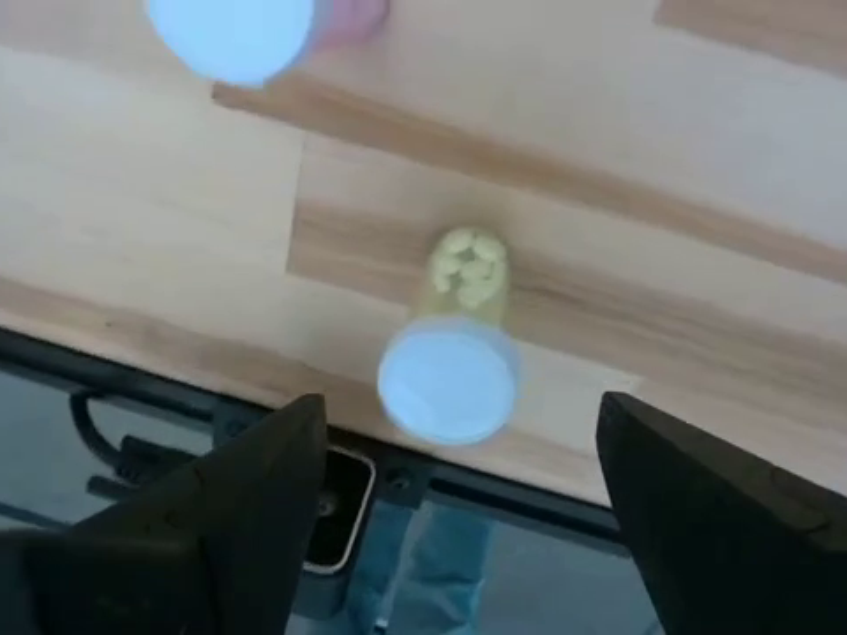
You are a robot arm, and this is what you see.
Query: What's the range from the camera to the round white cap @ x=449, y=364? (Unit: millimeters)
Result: 102 millimeters
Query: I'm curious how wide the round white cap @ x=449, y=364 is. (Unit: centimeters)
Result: 2.6 centimeters
